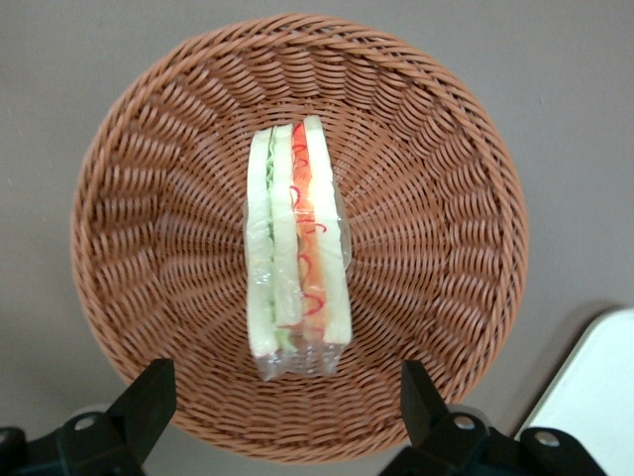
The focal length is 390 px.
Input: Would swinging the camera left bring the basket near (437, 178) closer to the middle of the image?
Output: No.
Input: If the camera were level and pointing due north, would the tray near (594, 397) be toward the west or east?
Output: East.
